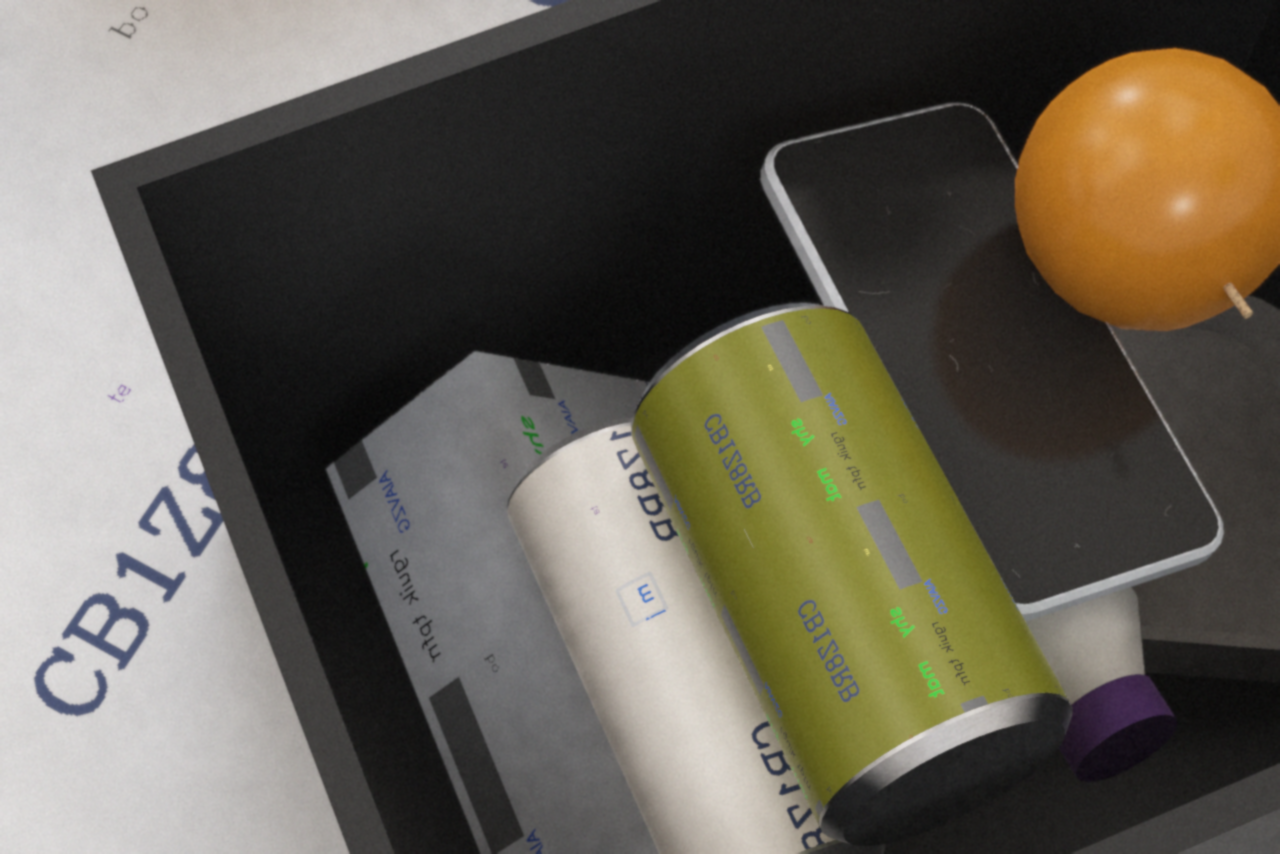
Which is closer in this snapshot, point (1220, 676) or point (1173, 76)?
point (1173, 76)

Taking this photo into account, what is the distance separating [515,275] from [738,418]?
0.166m

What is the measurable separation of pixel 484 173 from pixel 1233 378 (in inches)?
10.67

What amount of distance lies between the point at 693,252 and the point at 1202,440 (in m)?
0.173

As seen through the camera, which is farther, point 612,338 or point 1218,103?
point 612,338

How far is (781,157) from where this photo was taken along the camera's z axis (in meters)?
0.653

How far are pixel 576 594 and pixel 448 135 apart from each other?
12.7 centimetres

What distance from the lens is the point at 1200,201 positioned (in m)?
0.589

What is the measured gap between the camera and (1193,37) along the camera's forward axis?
0.761 meters

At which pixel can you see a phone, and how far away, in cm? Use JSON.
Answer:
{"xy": [993, 356], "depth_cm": 63.3}

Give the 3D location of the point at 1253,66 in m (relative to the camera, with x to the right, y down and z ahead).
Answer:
(0.207, -0.122, 0.792)

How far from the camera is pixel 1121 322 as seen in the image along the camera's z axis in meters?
0.620

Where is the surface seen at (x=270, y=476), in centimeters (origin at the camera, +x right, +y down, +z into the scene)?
(-12.1, 1.6, 76.8)

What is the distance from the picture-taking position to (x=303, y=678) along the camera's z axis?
1.758 feet

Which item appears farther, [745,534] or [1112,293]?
[1112,293]

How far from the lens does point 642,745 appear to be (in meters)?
0.591

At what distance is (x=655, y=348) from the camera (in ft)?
2.638

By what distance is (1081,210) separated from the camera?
0.599 m
